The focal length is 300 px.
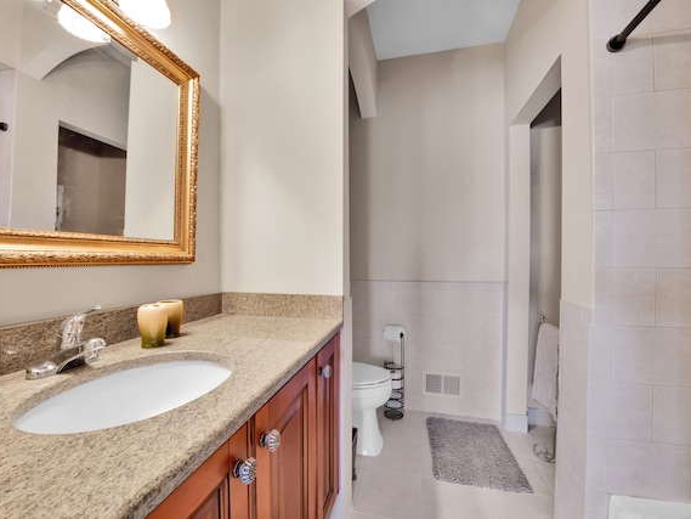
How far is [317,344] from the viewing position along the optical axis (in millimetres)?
913

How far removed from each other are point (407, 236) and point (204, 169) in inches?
60.4

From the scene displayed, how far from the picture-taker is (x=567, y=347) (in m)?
1.29

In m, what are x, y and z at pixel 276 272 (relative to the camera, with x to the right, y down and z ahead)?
(-0.31, 0.06, 1.31)

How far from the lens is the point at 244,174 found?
135 cm

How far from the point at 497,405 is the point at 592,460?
1.11 metres

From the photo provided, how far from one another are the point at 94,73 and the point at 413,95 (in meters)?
2.07

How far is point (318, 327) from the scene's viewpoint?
3.58 ft

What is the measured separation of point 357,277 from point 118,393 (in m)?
1.84

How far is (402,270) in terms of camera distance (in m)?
2.35

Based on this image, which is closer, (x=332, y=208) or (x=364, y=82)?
(x=332, y=208)

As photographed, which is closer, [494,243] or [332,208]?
[332,208]

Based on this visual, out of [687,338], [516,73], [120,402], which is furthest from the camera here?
[516,73]

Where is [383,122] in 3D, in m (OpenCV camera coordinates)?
(0.29, -1.08, 2.38)

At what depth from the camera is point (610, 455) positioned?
3.66 feet

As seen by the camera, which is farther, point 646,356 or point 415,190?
point 415,190

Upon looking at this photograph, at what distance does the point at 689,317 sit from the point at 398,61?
229 cm

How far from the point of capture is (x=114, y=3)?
87cm

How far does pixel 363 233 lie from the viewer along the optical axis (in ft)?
7.93

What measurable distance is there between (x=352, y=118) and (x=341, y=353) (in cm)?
192

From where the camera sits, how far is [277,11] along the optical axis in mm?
1316

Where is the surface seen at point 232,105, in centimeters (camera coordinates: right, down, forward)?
(-52, -71, 136)

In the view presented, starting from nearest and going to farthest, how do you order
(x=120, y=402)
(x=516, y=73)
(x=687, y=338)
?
(x=120, y=402) → (x=687, y=338) → (x=516, y=73)
